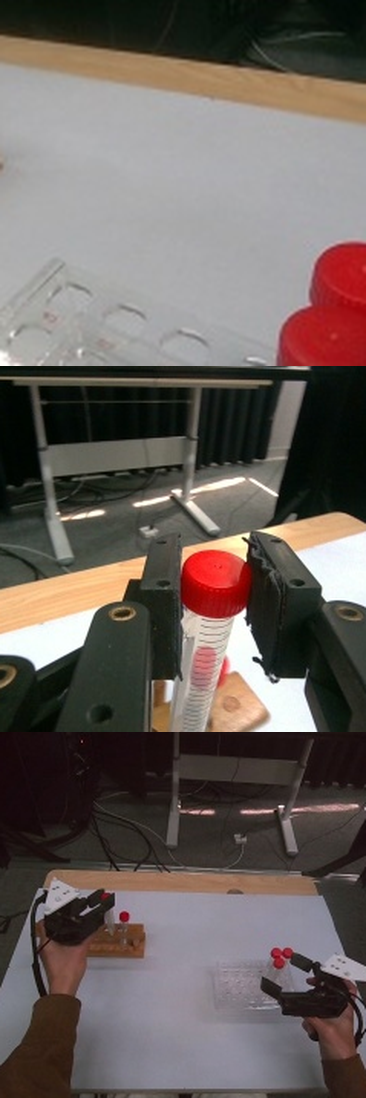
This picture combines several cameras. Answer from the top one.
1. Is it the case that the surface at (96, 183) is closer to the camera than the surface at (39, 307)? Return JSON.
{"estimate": false}
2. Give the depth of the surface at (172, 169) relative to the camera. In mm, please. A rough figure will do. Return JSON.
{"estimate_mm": 413}
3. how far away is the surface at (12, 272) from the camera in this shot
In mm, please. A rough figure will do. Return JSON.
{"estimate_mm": 334}
